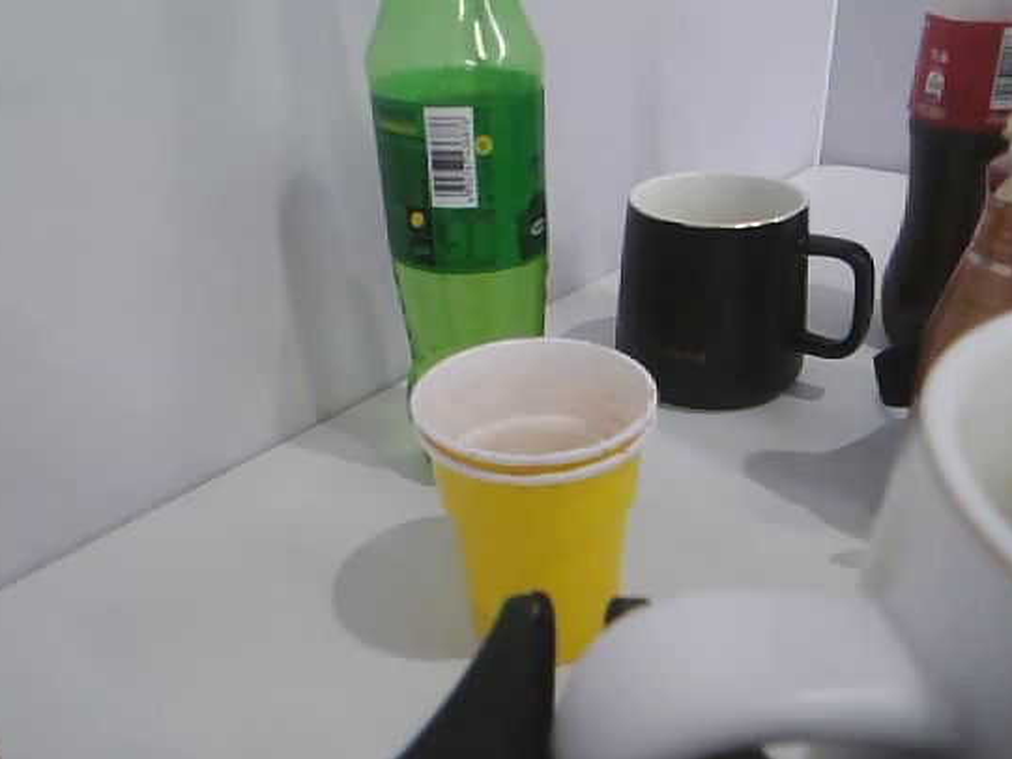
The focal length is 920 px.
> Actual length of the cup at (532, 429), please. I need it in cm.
9.6 cm
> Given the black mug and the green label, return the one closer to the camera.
the green label
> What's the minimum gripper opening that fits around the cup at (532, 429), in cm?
5.7 cm
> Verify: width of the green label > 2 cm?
yes
